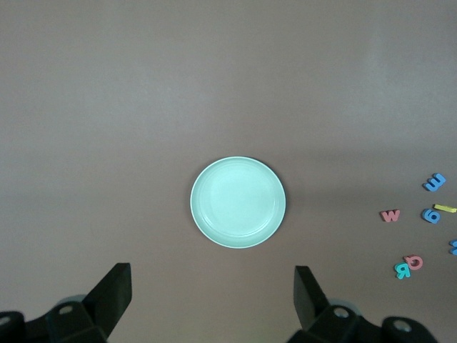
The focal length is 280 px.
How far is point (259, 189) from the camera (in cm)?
59.4
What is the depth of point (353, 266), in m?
0.619
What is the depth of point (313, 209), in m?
0.601
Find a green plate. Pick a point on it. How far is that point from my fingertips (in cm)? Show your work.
Where the fingertips would meet: at (213, 279), depth ≈ 16.4 cm
Green plate: at (238, 203), depth ≈ 60.3 cm
Forward = object depth - fingertip depth = 60.3 - 16.4 = 43.9 cm
Right of the fingertips ≈ 2.6 cm
Down from the fingertips ≈ 0.0 cm
Distance = sqrt(forward^2 + right^2 + down^2) = sqrt(43.9^2 + 2.6^2 + 0.0^2) = 44.0 cm
